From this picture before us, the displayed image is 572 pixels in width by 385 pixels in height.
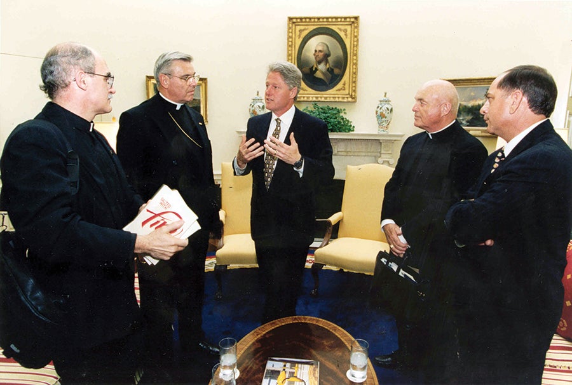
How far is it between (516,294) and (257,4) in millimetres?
2209

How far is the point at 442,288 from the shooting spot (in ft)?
5.20

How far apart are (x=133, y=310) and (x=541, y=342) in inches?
59.6

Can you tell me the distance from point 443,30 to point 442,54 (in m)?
0.13

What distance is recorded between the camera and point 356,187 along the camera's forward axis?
270cm

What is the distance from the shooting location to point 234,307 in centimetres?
242

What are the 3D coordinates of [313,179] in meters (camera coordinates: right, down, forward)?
(0.15, -0.07, 1.84)

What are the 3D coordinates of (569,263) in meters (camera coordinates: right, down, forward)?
(1.43, 0.36, 1.69)

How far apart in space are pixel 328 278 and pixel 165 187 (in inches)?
78.1

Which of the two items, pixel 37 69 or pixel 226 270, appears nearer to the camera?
pixel 37 69

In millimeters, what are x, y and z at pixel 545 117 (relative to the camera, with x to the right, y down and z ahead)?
(919, -266, 1186)

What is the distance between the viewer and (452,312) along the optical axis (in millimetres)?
1574

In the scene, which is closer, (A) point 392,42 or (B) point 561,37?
(B) point 561,37

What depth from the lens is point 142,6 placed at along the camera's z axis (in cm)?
193

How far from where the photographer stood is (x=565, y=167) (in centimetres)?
110

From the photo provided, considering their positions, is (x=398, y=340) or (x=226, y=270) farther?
(x=226, y=270)

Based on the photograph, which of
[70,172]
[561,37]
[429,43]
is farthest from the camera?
[429,43]

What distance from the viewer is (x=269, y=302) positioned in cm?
204

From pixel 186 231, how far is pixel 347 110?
5.83ft

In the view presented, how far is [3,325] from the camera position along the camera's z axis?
0.97 metres

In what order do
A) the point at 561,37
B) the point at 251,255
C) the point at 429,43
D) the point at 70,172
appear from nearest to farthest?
the point at 70,172 < the point at 561,37 < the point at 429,43 < the point at 251,255

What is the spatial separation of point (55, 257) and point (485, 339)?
1593 mm

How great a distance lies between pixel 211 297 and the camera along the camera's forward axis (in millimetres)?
2561
